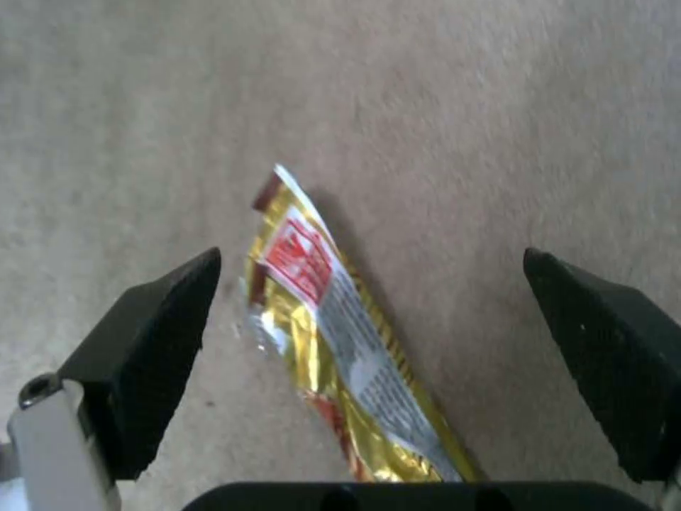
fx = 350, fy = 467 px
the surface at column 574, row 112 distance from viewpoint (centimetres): 19.2
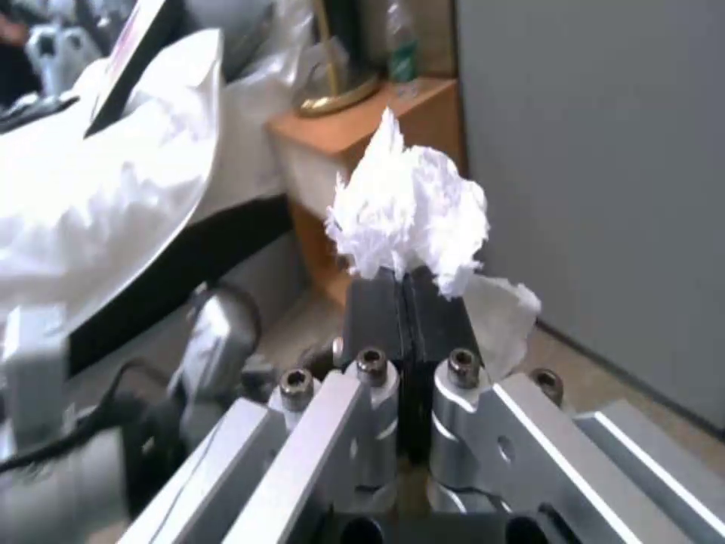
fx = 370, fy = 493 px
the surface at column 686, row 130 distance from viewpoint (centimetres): 48.8
